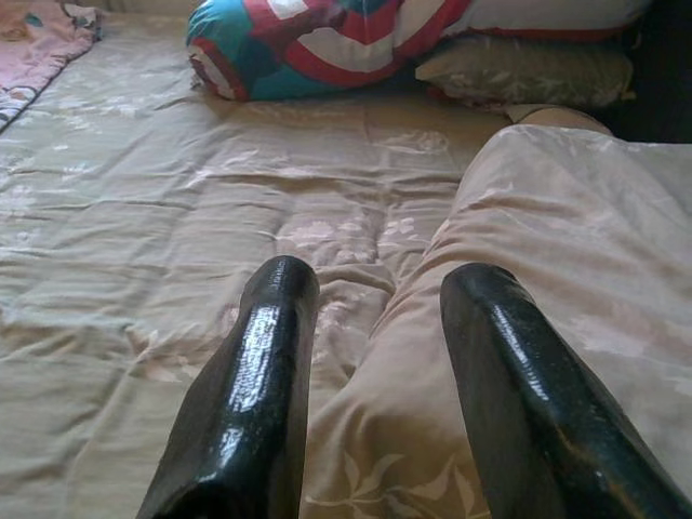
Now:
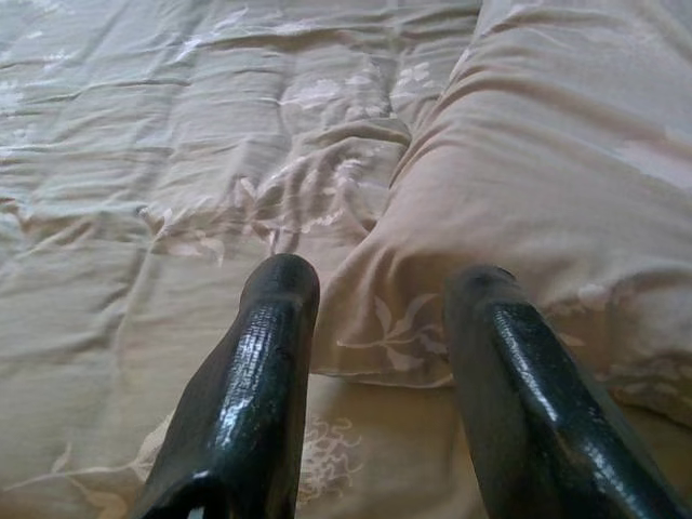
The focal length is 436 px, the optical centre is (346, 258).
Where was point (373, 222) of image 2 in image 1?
[352, 368]
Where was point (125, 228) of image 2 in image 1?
[108, 345]
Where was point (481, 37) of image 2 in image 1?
[460, 211]
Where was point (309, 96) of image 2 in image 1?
[304, 235]
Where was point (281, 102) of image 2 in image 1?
[277, 237]
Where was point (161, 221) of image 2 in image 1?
[146, 342]
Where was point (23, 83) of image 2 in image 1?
[38, 189]
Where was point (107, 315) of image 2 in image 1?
[69, 439]
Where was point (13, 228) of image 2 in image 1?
out of view
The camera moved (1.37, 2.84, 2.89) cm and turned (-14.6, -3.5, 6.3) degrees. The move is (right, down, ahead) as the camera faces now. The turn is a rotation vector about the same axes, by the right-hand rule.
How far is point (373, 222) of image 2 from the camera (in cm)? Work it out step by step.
Same point in image 1: (352, 368)
Lens distortion: small
Without the rotation = (352, 368) rotated by (14.6, 3.5, -6.3) degrees = (384, 252)
Shift in y = 252 − 222 = 30 px
Pixels from centre = 252 − 258 = -6 px
Depth = (focal length × move down − pixels from centre × move ahead) / shift = (436 × 2.84 − (-6) × 2.89) / 30 = (1238.24 − (-17.34)) / 30 = 1255.58 / 30 = 41.9 cm
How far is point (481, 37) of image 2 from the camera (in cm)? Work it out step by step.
Same point in image 1: (460, 211)
Lens distortion: small
Without the rotation = (460, 211) rotated by (14.6, 3.5, -6.3) degrees = (485, 76)
Shift in y = 76 − 37 = 39 px
Pixels from centre = 76 − 258 = -182 px
Depth = (focal length × move down − pixels from centre × move ahead) / shift = (436 × 2.84 − (-182) × 2.89) / 39 = (1238.24 − (-525.98)) / 39 = 1764.22 / 39 = 45.2 cm
